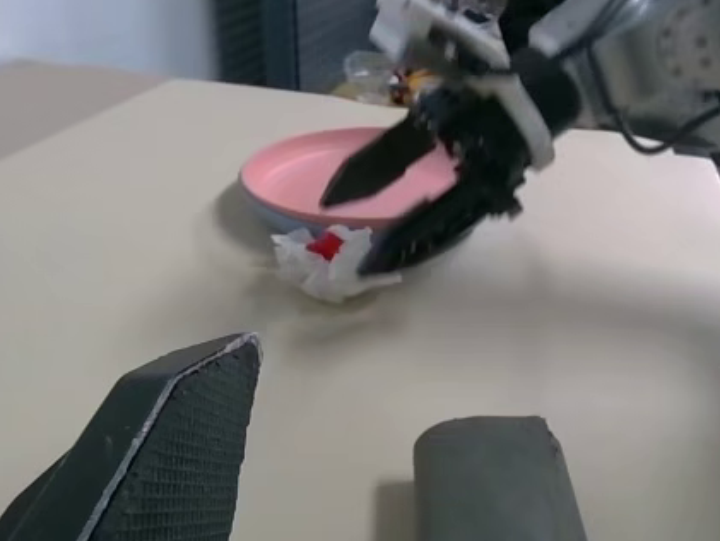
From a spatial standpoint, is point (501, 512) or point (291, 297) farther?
point (291, 297)

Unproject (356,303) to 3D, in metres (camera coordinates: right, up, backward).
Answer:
(-0.001, -0.020, -0.396)

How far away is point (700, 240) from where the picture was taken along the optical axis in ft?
1.56

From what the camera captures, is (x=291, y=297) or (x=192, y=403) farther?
(x=291, y=297)

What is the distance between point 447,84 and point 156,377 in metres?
0.27

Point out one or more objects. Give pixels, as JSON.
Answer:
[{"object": "salmon pink round plate", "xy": [334, 168]}]

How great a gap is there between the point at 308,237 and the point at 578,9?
7.90 inches

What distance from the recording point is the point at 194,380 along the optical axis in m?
0.08

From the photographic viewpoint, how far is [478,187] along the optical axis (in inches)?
12.91

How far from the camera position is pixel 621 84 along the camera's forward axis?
1.057 ft

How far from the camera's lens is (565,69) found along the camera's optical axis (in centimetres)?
32.2

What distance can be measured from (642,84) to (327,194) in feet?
0.57

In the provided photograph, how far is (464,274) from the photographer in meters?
0.42

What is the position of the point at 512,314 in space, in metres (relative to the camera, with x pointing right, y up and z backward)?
(0.089, -0.025, -0.385)

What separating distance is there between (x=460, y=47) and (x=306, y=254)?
0.15 metres

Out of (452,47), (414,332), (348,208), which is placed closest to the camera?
(452,47)

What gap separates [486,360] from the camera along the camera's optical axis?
1.143 ft

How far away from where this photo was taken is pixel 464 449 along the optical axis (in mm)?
246
